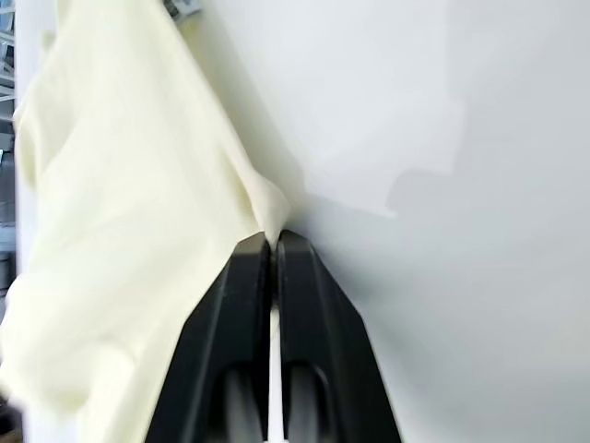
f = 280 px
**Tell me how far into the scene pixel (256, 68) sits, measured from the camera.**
9.4 centimeters

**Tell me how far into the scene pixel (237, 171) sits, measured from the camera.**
9.5 centimeters

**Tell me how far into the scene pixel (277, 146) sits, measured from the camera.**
9.1 centimeters

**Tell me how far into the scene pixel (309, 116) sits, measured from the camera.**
8.6 centimeters

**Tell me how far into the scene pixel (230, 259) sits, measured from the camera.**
7.4 centimeters

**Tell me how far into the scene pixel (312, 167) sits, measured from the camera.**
8.7 centimeters

